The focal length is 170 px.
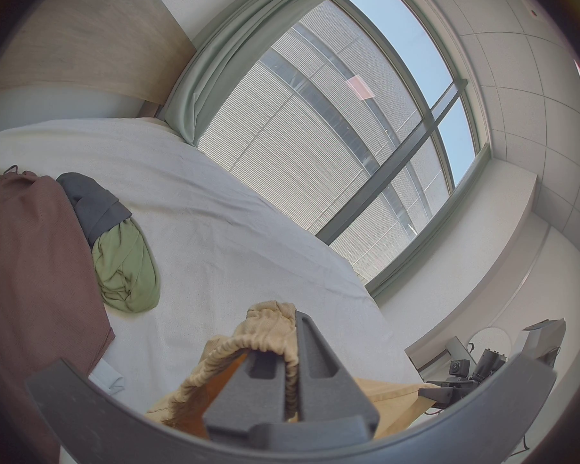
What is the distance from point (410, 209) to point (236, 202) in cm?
179.4

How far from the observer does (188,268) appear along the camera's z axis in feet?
0.942

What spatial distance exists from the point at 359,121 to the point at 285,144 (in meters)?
0.647

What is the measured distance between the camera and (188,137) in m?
0.795

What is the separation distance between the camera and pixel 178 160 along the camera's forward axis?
0.567 metres

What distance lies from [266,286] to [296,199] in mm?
1012

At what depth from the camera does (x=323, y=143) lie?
1155 mm

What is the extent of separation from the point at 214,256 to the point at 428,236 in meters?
2.177

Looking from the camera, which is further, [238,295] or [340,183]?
[340,183]

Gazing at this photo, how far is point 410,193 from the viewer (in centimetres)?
148.3

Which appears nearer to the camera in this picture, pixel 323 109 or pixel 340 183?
pixel 323 109

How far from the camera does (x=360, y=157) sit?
128.0 cm

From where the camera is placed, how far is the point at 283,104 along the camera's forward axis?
3.101ft

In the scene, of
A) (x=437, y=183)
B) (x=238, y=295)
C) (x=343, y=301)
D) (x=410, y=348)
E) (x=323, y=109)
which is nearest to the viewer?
(x=238, y=295)

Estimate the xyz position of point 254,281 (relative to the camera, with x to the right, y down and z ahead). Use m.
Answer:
(-0.090, 0.127, 0.407)

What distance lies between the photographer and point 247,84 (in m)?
0.818

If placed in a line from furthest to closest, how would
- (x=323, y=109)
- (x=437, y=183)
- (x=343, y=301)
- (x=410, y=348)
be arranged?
(x=437, y=183) → (x=410, y=348) → (x=323, y=109) → (x=343, y=301)

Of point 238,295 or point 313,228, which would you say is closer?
point 238,295

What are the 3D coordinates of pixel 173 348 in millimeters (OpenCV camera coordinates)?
(-157, 159, 167)

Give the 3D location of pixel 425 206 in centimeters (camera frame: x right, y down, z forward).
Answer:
(160.9, -29.9, 161.6)

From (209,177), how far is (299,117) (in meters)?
0.786

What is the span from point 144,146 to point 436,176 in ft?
8.142

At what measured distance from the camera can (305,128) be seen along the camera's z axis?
1.067 meters
